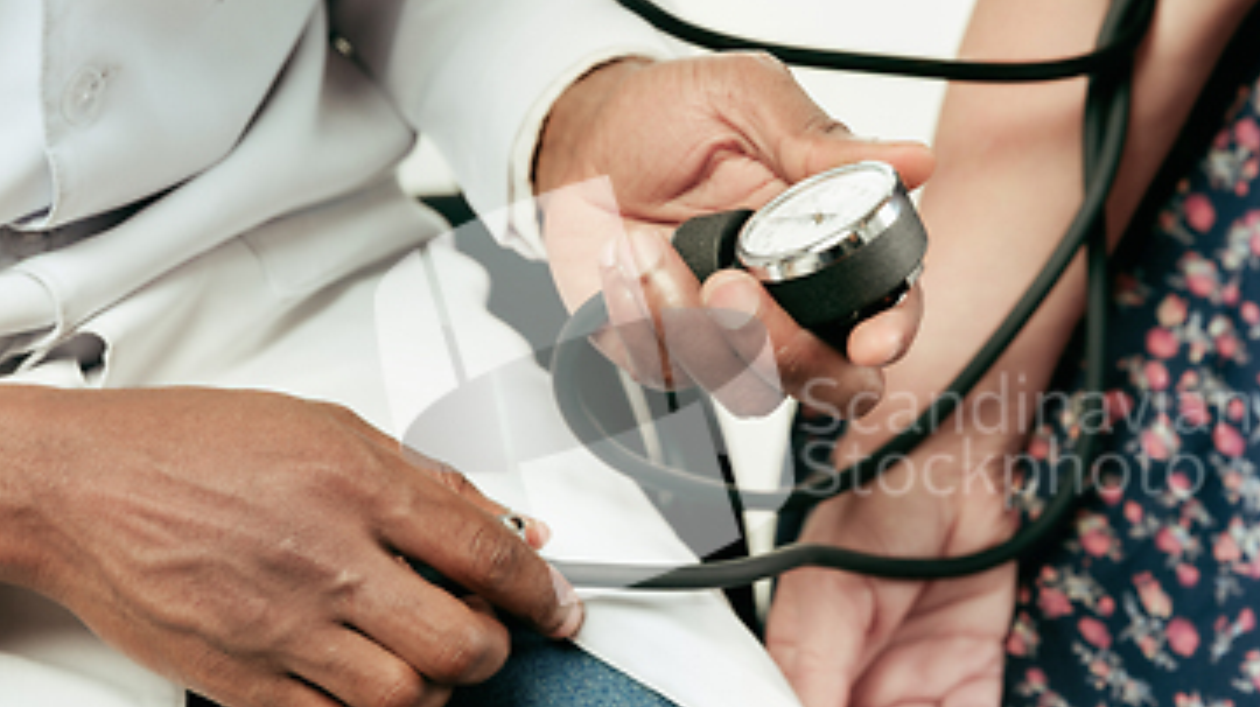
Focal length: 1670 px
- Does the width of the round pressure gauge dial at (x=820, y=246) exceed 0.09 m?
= No.
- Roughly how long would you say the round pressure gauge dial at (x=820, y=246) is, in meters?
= 0.070
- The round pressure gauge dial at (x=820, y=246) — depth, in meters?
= 0.468
